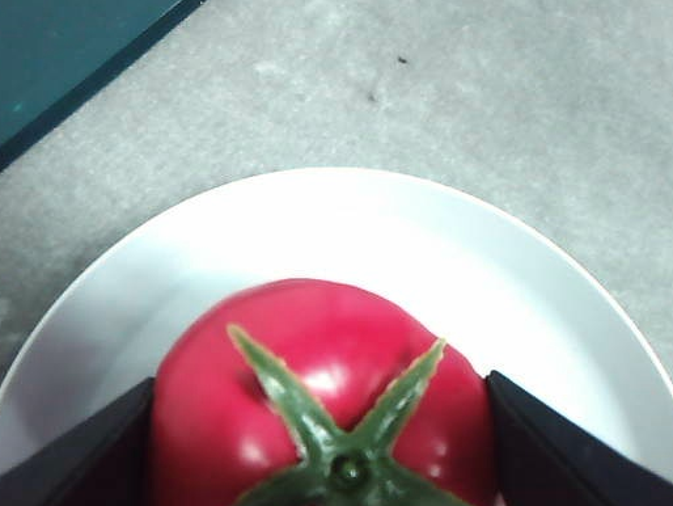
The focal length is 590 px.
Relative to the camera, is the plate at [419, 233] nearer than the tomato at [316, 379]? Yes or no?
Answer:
No
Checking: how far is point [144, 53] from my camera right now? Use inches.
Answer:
8.7 inches
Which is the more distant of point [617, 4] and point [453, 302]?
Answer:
Point [617, 4]
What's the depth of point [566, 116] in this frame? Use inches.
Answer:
9.5 inches
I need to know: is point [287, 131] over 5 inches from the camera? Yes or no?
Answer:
Yes
